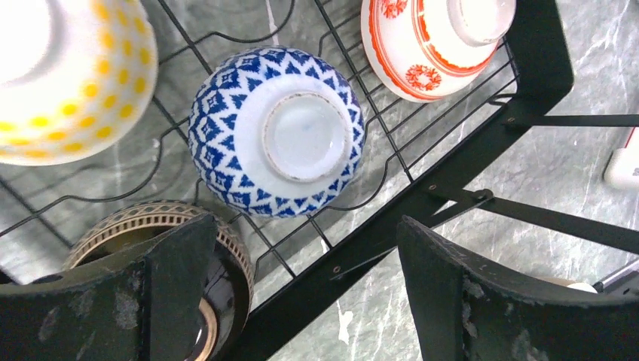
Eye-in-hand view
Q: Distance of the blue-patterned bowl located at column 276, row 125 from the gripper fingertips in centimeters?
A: 5.4 cm.
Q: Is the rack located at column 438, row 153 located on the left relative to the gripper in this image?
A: Nope.
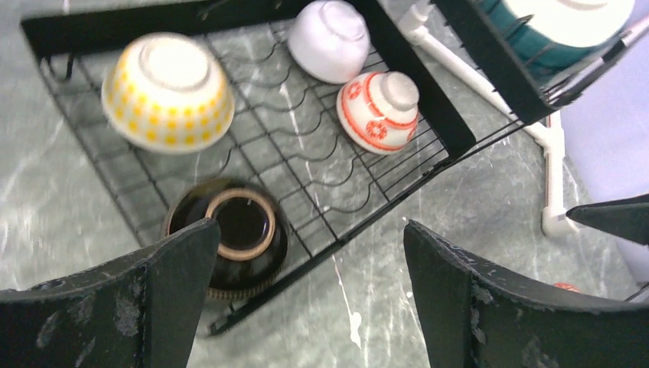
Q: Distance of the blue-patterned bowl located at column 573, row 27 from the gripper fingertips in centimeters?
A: 21.7 cm.
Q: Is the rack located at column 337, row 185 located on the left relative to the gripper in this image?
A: Nope.
